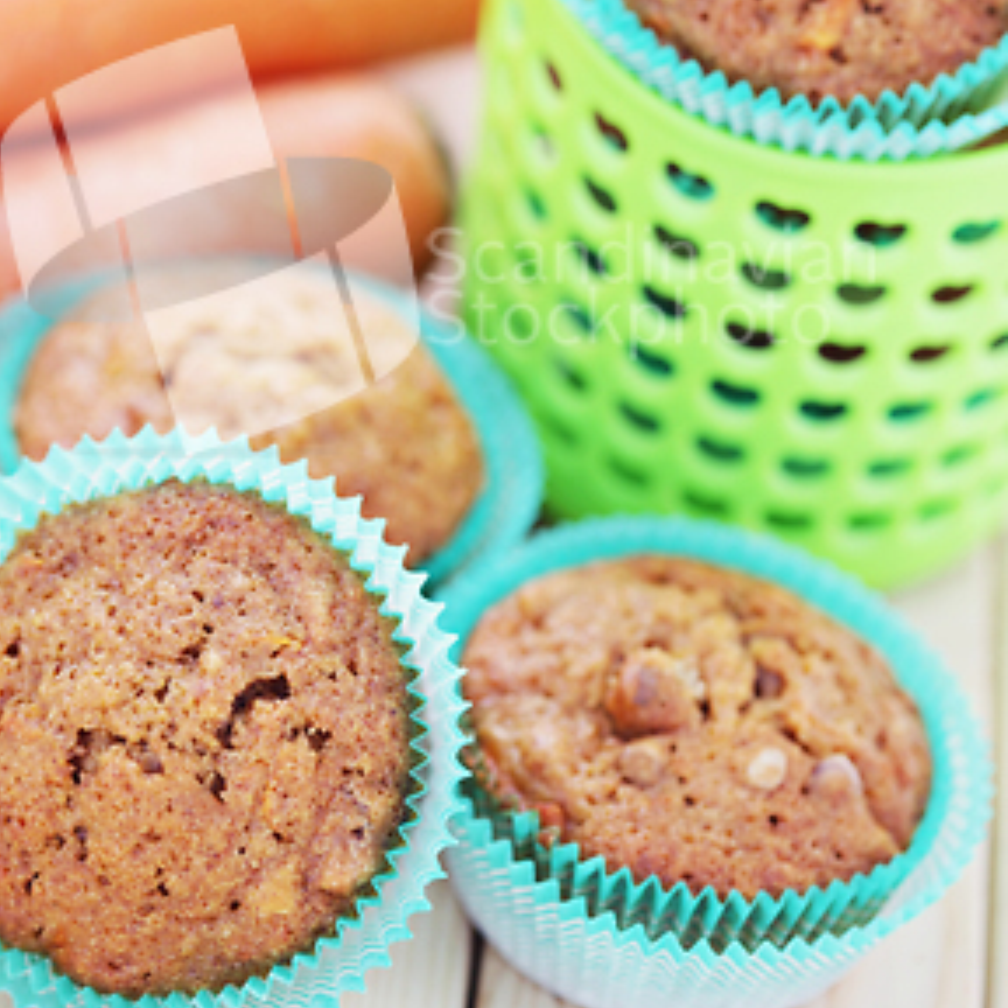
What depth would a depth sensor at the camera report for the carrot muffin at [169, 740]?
12.7 inches, roughly.

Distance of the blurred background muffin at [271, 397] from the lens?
I'd estimate 15.1 inches.

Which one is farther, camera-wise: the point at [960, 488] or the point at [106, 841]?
The point at [960, 488] sits farther back.

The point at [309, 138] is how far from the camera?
Estimated at 17.5 inches.

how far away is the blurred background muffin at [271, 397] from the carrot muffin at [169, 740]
Roughly 2.8 inches.

